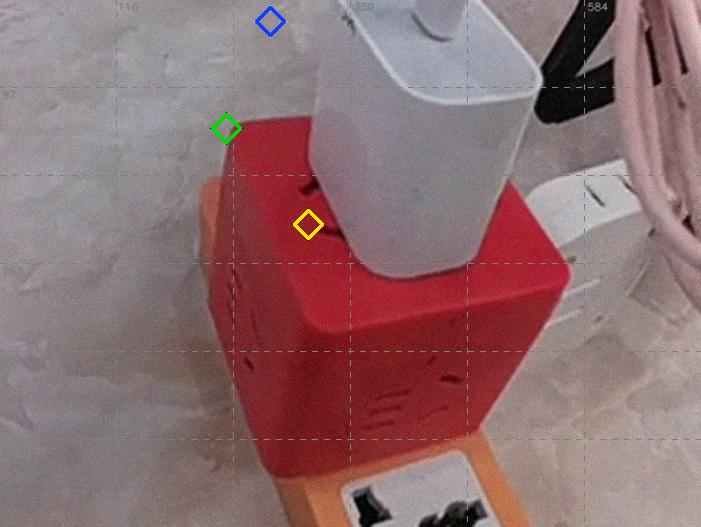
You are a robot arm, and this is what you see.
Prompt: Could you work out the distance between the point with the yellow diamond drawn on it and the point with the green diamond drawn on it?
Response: ~6.6in.

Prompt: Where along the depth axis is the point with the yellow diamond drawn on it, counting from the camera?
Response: ~6.0in.

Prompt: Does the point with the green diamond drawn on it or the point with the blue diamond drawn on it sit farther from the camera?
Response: The point with the blue diamond drawn on it.

